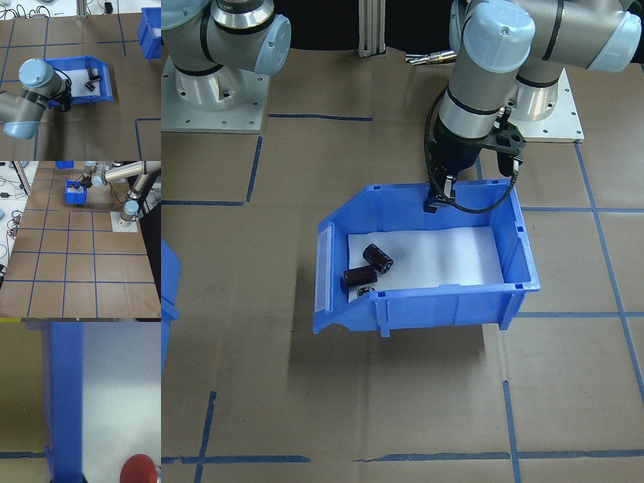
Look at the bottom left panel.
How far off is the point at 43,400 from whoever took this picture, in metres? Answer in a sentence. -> The camera sees the point at 43,400 at a depth of 0.373 m.
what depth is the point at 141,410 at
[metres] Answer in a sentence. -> From the viewpoint of this photo, the point at 141,410 is 0.254 m away.
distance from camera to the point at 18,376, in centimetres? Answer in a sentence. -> The depth of the point at 18,376 is 35.9 cm.
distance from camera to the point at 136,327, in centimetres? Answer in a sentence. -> The point at 136,327 sits 23.3 cm from the camera.
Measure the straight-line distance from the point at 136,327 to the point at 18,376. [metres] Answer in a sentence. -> The 3D distance between the point at 136,327 and the point at 18,376 comes to 0.185 m.
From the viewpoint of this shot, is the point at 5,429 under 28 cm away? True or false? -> false
